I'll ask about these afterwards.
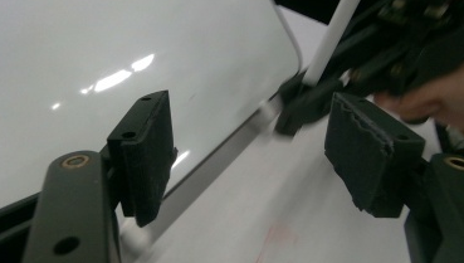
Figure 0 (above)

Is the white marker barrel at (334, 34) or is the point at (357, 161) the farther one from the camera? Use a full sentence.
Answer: Of the white marker barrel at (334, 34) and the point at (357, 161), the camera is farther from the white marker barrel at (334, 34).
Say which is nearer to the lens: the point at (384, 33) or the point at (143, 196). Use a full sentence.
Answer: Between the point at (143, 196) and the point at (384, 33), the nearer to the camera turns out to be the point at (143, 196).
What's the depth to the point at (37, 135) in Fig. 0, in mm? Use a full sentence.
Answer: By my estimate, the point at (37, 135) in Fig. 0 is 164 mm from the camera.
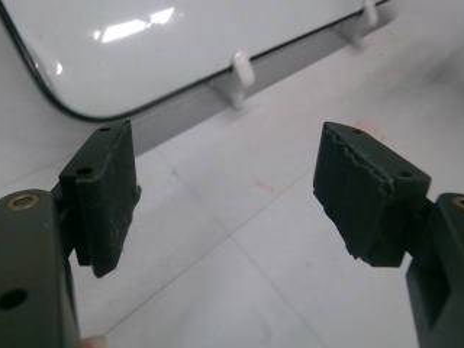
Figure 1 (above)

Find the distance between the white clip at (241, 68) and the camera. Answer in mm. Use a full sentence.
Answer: Measured from the camera, the white clip at (241, 68) is 205 mm away.
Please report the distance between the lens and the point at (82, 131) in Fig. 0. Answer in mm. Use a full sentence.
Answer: The point at (82, 131) in Fig. 0 is at a depth of 179 mm.
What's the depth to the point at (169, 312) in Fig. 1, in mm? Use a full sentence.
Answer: Along the camera's viewing axis, the point at (169, 312) in Fig. 1 is 146 mm out.
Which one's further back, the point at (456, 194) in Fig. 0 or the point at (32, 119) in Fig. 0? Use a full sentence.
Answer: Measured from the camera, the farther of the point at (456, 194) in Fig. 0 and the point at (32, 119) in Fig. 0 is the point at (32, 119) in Fig. 0.
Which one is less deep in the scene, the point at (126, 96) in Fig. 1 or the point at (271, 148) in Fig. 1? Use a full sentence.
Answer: Measured from the camera, the closer of the point at (126, 96) in Fig. 1 and the point at (271, 148) in Fig. 1 is the point at (126, 96) in Fig. 1.
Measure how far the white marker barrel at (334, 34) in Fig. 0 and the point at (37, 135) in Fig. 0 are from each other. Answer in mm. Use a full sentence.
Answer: In the real scene, the white marker barrel at (334, 34) in Fig. 0 and the point at (37, 135) in Fig. 0 are separated by 192 mm, point to point.
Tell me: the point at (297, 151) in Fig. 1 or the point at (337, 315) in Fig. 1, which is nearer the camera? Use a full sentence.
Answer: When the point at (297, 151) in Fig. 1 and the point at (337, 315) in Fig. 1 are compared by distance to the camera, the closer is the point at (337, 315) in Fig. 1.
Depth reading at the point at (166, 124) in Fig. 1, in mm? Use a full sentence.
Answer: In camera coordinates, the point at (166, 124) in Fig. 1 has a depth of 206 mm.
